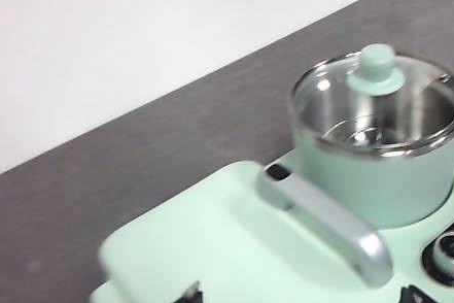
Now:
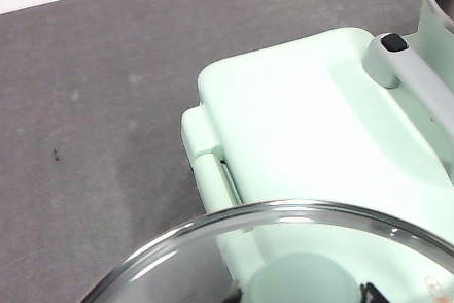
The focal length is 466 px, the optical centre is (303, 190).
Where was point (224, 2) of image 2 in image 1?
[111, 162]
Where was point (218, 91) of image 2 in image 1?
[125, 259]
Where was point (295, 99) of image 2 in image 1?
[202, 245]
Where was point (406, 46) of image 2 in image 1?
[288, 173]
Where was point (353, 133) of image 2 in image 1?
[265, 262]
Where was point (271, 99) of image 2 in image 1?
[178, 253]
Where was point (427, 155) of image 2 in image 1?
[337, 263]
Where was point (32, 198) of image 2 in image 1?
out of view
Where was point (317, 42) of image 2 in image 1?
[208, 184]
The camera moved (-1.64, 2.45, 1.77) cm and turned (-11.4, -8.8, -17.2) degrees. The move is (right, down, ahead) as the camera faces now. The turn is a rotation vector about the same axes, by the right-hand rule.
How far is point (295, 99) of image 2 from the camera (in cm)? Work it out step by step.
In image 1: (202, 245)
Lens distortion: small
With the camera's turn undone = (202, 245) rotated by (11.4, 8.8, 17.2) degrees = (276, 132)
Disparity in y = 132 − 99 = 33 px
Pixels from centre = 132 − 190 = -58 px
Depth = (focal length × move down − pixels from centre × move ahead) / disparity = (466 × 2.45 − (-58) × 1.77) / 33 = (1141.7 − (-102.66)) / 33 = 1244.36 / 33 = 37.7 cm
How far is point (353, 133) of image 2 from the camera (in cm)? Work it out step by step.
In image 1: (265, 262)
Lens distortion: small
With the camera's turn undone = (265, 262) rotated by (11.4, 8.8, 17.2) degrees = (330, 166)
Disparity in y = 166 − 133 = 33 px
Pixels from centre = 166 − 190 = -24 px
Depth = (focal length × move down − pixels from centre × move ahead) / disparity = (466 × 2.45 − (-24) × 1.77) / 33 = (1141.7 − (-42.48)) / 33 = 1184.18 / 33 = 35.9 cm
